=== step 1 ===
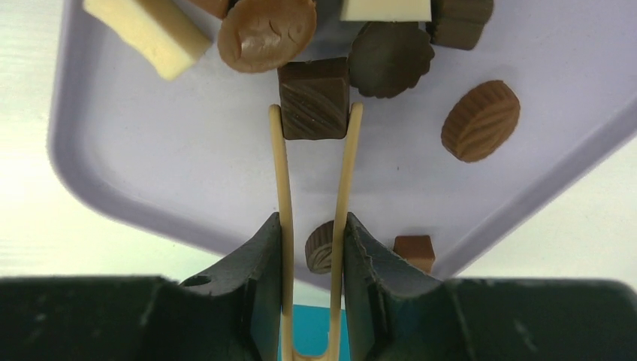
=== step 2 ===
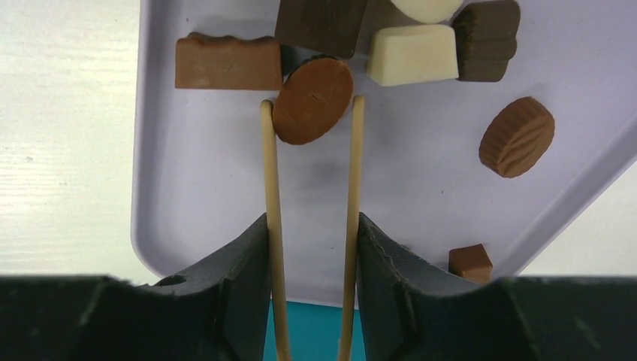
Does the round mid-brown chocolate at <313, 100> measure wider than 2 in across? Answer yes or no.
No

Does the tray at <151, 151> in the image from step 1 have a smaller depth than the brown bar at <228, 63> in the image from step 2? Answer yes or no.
No

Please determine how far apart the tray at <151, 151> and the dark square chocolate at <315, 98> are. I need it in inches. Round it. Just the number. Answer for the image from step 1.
4

